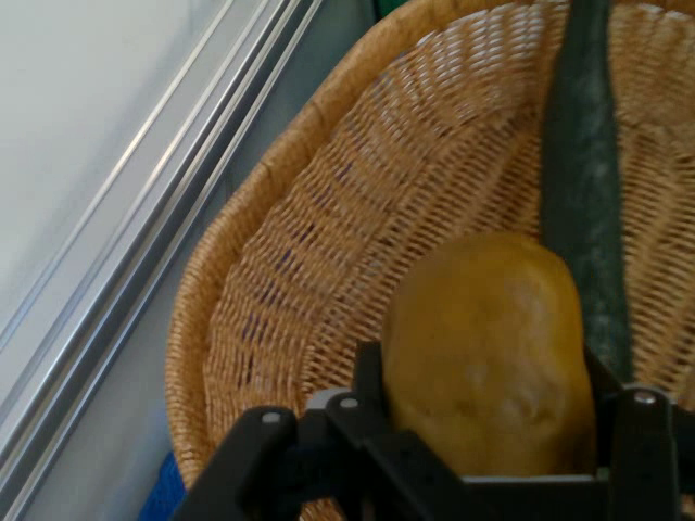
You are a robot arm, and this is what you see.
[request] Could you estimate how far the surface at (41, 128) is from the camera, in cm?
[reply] Roughly 45.3cm
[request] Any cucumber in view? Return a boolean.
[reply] True
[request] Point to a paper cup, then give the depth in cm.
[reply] Not found
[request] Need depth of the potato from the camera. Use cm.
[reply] Roughly 14.7cm
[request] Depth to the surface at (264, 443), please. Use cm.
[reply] Roughly 12.3cm
